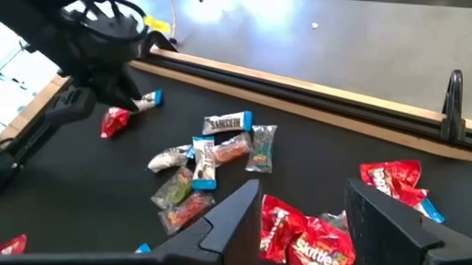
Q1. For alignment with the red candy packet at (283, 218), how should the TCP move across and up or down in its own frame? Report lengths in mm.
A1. left by 6 millimeters, then down by 158 millimeters

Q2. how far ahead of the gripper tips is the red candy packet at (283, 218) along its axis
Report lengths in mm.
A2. 205 millimeters

